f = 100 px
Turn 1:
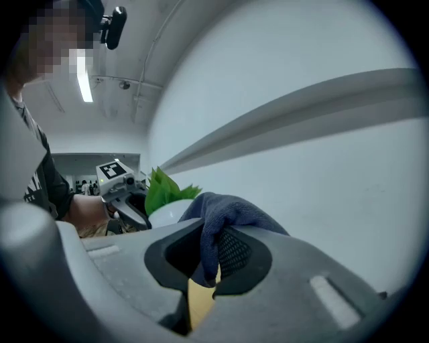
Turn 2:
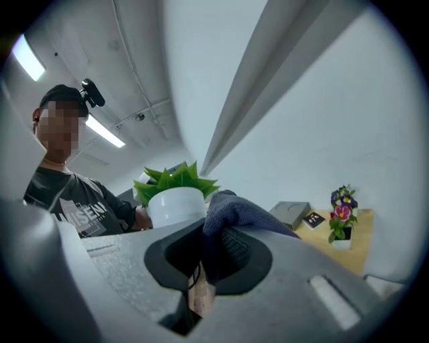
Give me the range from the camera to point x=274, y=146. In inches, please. 20.5 in
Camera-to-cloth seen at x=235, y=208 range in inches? 3.5 in
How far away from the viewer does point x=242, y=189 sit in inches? 47.4 in
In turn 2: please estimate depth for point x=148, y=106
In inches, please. 69.9 in
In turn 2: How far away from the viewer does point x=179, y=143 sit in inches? 130.7 in
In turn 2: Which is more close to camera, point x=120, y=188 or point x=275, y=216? Point x=275, y=216
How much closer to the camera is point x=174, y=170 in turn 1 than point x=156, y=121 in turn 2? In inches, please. 30.8 in
